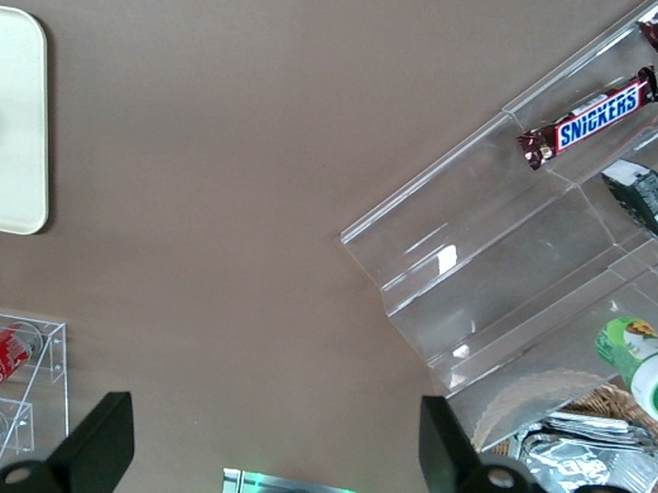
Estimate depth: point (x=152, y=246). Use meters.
0.620 meters
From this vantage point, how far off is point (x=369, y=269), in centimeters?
61.1 centimeters
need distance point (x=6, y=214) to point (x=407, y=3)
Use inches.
21.1 inches
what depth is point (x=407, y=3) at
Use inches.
20.1 inches
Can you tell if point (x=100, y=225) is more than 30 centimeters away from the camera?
Yep
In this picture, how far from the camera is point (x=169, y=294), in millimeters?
643 millimeters
